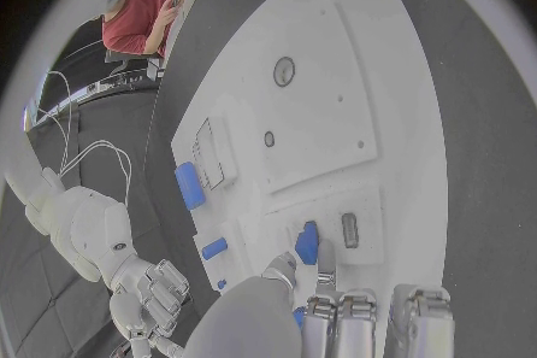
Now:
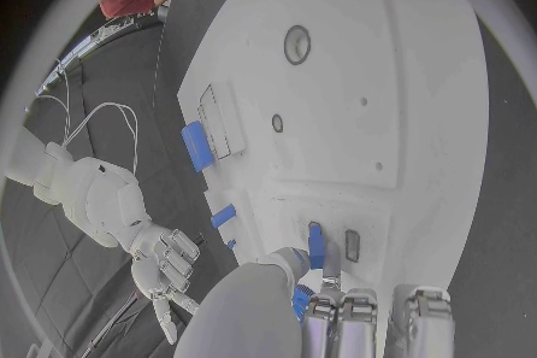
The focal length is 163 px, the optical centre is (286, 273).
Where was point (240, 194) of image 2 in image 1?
[231, 224]
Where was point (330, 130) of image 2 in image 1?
[316, 129]
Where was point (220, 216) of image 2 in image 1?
[212, 248]
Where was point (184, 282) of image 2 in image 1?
[170, 321]
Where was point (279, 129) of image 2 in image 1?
[271, 144]
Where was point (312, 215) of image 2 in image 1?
[306, 215]
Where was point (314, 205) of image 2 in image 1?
[308, 203]
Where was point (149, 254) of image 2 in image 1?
[132, 291]
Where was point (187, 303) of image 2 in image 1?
[172, 350]
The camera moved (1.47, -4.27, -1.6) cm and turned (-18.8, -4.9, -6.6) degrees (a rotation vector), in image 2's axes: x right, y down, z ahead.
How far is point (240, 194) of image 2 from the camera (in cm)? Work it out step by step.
Same point in image 1: (231, 224)
Lens distortion: too large to triangulate
Depth by eye ~ 20.3 cm
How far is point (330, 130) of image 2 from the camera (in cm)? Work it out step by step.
Same point in image 1: (316, 129)
Lens distortion: too large to triangulate
Depth by eye ~ 8.7 cm
